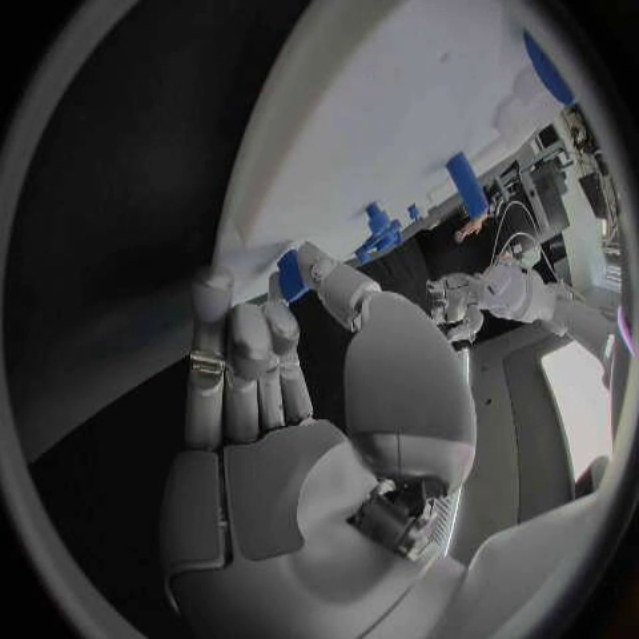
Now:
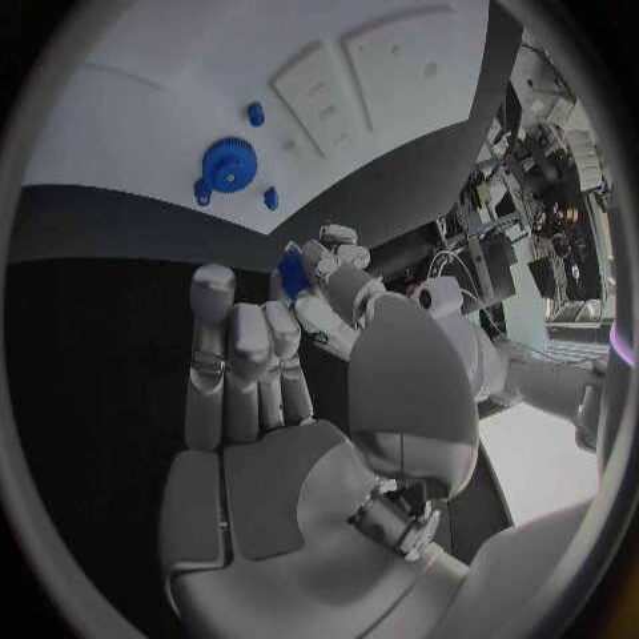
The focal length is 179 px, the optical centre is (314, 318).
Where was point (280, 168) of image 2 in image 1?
[406, 219]
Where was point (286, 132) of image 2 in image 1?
[419, 205]
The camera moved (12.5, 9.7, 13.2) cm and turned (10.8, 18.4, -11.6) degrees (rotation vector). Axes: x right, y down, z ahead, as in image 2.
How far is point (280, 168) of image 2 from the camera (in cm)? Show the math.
In image 1: (406, 219)
Lens distortion: too large to triangulate
Estimated depth ≈ 19.6 cm
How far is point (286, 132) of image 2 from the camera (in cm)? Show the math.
In image 1: (419, 205)
Lens distortion: too large to triangulate
Estimated depth ≈ 15.1 cm
